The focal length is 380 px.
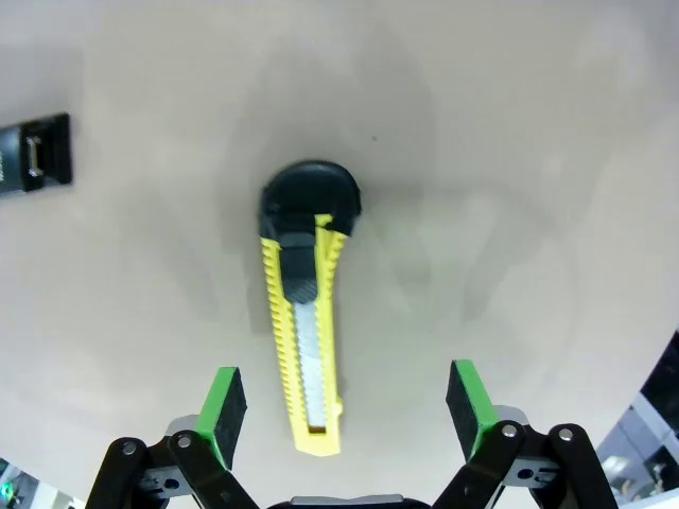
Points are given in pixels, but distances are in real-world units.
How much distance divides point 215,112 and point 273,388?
12.5cm

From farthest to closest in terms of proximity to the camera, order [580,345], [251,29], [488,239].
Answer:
[580,345]
[488,239]
[251,29]

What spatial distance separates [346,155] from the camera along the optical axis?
13.8 centimetres

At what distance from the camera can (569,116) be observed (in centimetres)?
13.1

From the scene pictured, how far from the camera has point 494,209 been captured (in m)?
0.145

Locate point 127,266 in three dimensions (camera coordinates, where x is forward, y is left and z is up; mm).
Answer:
(153, 94, -2)

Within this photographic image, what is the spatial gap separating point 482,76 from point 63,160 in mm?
174

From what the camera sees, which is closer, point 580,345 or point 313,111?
point 313,111

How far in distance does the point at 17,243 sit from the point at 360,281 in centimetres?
17.4

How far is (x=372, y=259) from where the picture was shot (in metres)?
0.153

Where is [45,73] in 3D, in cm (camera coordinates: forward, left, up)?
(12.0, 13.1, 8.4)

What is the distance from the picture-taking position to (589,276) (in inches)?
6.17

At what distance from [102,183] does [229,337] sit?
0.289ft

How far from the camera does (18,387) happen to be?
0.183 m

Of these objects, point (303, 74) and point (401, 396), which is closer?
point (303, 74)

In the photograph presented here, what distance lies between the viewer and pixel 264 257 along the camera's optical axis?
0.145 m

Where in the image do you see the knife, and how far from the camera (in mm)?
(306, 354), 163 mm

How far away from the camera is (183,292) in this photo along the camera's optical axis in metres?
0.157

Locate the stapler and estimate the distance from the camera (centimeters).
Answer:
(34, 155), 11.1 centimeters
